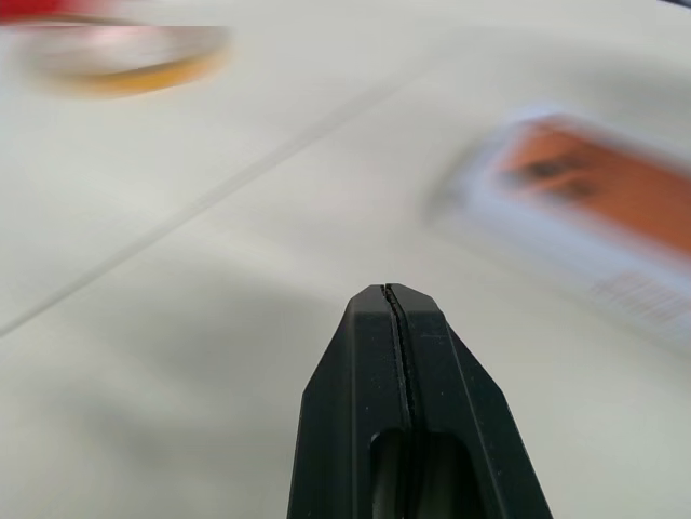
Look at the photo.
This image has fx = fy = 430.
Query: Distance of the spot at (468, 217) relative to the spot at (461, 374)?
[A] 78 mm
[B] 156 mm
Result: B
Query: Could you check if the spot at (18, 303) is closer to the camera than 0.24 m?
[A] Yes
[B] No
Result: A
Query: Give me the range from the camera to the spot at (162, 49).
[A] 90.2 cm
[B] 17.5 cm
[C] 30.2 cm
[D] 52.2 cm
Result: C
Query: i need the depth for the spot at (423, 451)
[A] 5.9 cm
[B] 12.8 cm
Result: A
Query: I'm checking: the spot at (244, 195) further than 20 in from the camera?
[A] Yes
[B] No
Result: B
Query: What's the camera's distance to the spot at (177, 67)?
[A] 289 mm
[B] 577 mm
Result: A
